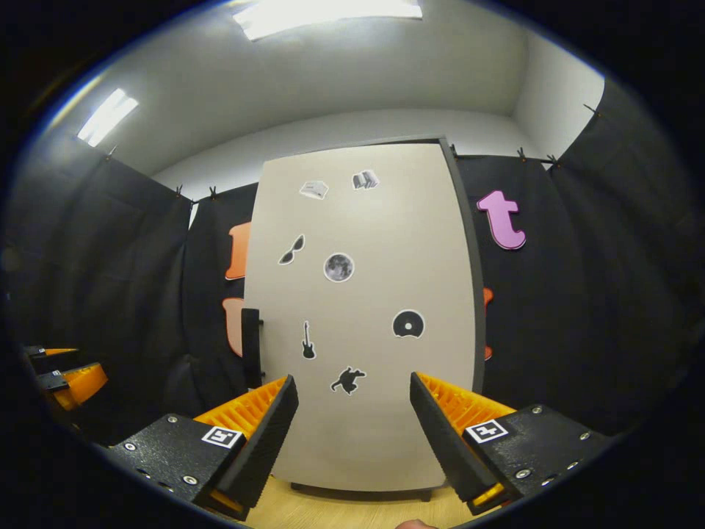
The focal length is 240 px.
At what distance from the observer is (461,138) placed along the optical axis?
1.53 m

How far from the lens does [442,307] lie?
12.21 inches

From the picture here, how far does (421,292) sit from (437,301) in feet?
0.09

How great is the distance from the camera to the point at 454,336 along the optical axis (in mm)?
293

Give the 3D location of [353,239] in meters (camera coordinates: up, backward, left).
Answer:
(0.045, -0.381, -0.002)

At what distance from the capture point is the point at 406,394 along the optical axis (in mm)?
287

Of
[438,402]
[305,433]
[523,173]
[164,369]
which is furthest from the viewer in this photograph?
[523,173]

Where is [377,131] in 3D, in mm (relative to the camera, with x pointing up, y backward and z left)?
(1247, -1647, -206)

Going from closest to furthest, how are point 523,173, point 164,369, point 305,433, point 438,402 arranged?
point 438,402 → point 305,433 → point 164,369 → point 523,173

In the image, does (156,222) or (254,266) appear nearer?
(254,266)

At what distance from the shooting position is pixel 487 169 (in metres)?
1.02

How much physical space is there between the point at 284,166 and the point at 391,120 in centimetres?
180.0

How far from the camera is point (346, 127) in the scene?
5.685ft

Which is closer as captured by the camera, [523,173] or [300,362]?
[300,362]

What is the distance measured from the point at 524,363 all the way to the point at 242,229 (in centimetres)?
148.5

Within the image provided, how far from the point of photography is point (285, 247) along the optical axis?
1.322 ft

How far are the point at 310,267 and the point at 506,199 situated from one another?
1048 millimetres

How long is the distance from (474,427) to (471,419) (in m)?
0.02

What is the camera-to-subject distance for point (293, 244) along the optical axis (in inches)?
15.82

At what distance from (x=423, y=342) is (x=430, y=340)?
0.01 metres

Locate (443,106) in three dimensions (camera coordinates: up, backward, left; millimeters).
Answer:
(1803, -1725, -915)

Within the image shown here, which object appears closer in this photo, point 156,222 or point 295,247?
point 295,247

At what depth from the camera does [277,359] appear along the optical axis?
34.3cm
